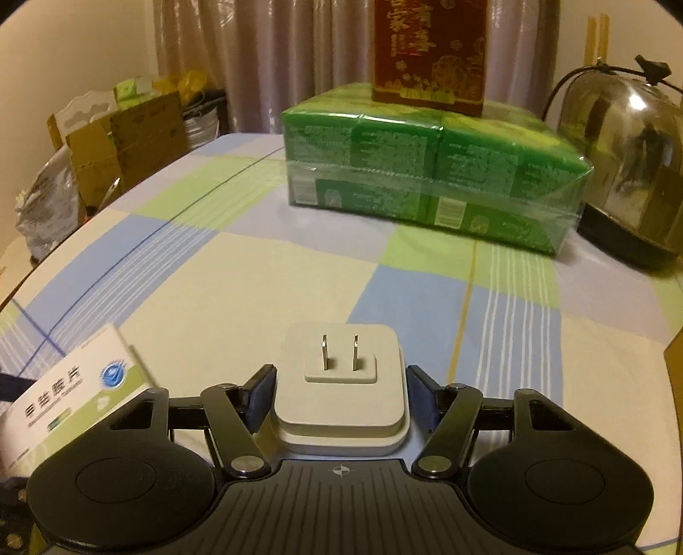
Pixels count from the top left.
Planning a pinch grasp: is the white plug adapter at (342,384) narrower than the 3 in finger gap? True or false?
True
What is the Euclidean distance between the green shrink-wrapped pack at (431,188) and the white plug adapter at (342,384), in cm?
18.9 cm
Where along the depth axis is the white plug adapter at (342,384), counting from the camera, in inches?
4.7 in
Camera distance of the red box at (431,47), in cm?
20.8 cm
